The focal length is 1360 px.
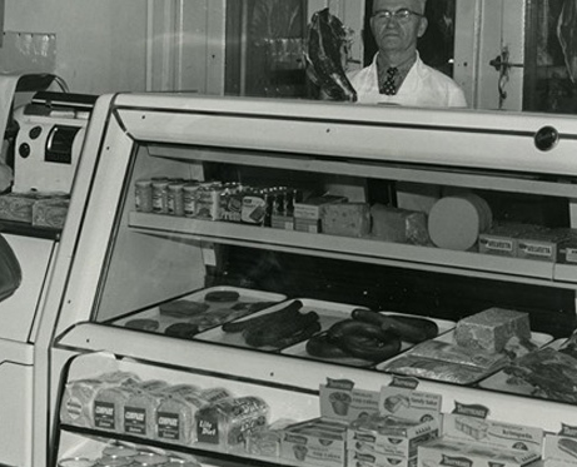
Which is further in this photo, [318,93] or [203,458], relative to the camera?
[318,93]

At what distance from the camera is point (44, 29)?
6.39m

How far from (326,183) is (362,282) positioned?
1.15 ft

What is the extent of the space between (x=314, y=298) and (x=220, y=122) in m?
0.65

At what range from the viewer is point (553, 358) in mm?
3372

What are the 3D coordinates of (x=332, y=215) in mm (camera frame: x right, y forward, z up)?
(120, 3704, 48)

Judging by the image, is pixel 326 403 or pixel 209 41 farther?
pixel 209 41

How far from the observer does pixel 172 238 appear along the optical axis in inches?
162

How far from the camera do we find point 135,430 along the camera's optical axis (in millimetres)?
3700

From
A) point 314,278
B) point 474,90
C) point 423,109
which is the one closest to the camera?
point 423,109

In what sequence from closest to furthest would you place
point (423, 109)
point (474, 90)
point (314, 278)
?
point (423, 109) < point (314, 278) < point (474, 90)

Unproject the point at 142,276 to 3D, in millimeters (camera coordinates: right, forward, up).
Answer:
(-441, 4119, -128)

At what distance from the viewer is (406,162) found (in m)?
3.48

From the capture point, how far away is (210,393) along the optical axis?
3755 millimetres

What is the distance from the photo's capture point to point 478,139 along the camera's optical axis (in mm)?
3349

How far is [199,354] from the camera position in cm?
375

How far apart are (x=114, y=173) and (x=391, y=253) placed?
0.92 metres

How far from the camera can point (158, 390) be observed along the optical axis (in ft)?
12.4

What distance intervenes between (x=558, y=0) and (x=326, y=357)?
3.05 meters

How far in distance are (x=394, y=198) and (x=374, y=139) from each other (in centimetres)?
25

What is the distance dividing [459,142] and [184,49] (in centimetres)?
400

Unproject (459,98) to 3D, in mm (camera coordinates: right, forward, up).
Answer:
(607, 4776, 479)
